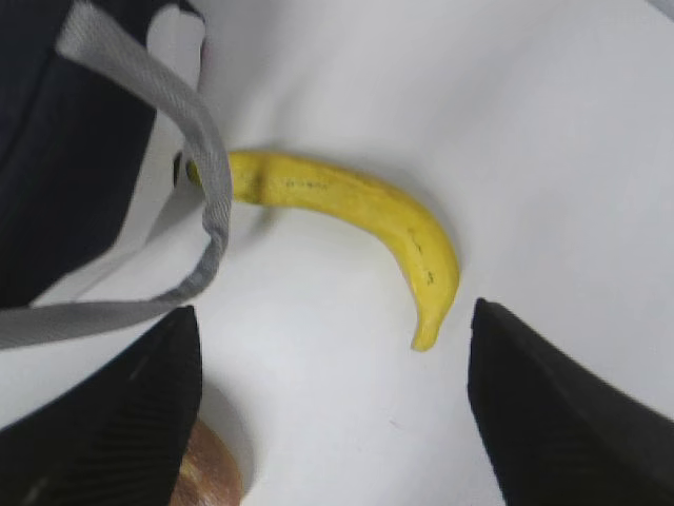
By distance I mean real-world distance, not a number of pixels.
Pixel (x=313, y=430) and pixel (x=175, y=221) sit about 17.0 centimeters from each other.
Pixel (x=618, y=305) and pixel (x=648, y=460) sit about 32.6 centimeters from each other.
Pixel (x=500, y=421) and pixel (x=336, y=32) sit about 32.5 centimeters from each other.
